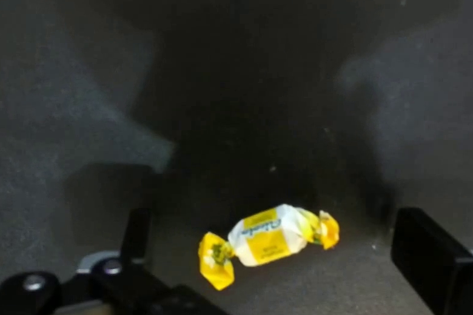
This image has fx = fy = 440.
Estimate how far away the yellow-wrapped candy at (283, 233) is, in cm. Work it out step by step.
Real size ≈ 5.1 cm
Endpoints: (199, 266), (331, 216)
Size in the image = √((331 - 199)² + (266 - 216)²) = 141 px
Distance = focal length × real size / size in the image = 440 × 5.1 / 141 = 15.9 cm
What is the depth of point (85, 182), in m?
0.165
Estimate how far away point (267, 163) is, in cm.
16.1
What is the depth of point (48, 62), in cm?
15.2
